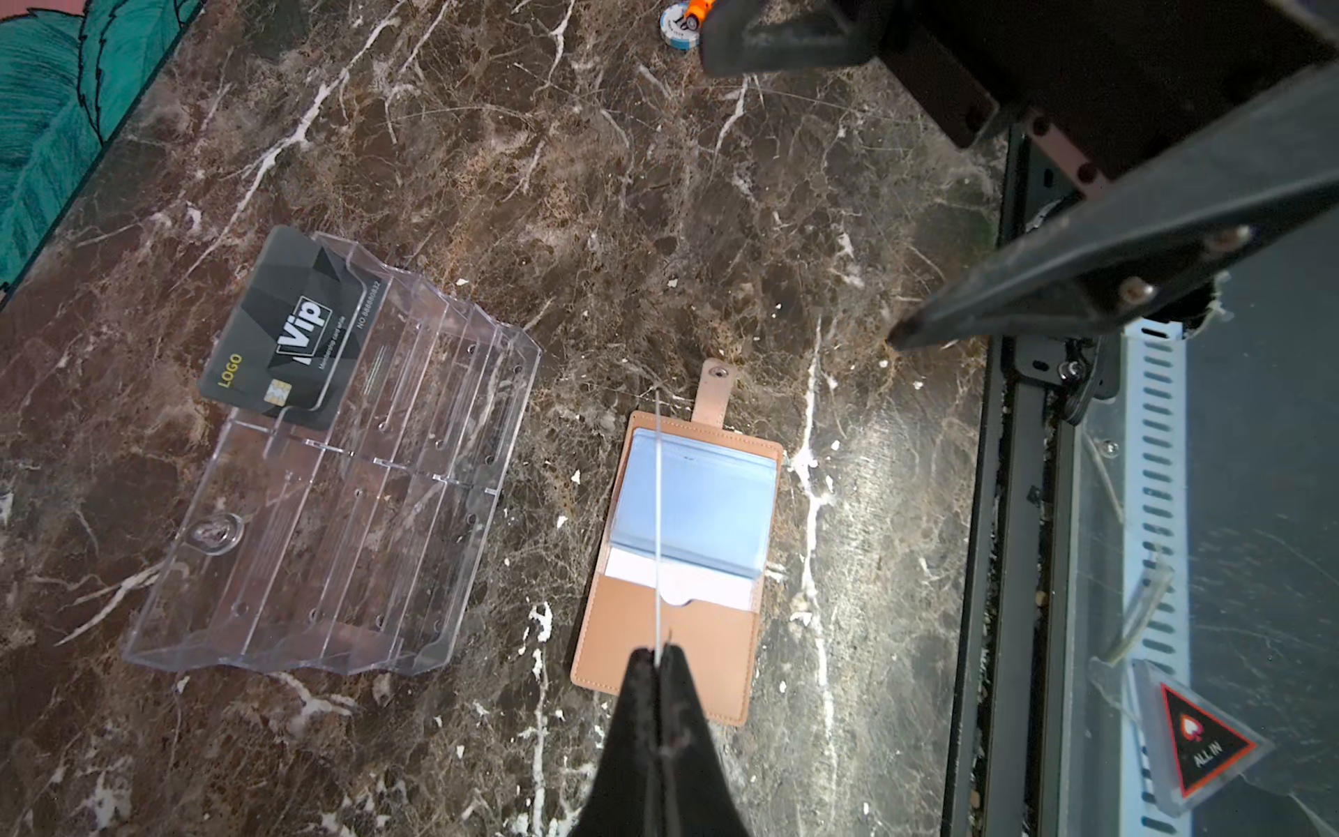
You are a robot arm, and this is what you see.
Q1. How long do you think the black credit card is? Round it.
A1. ~3in

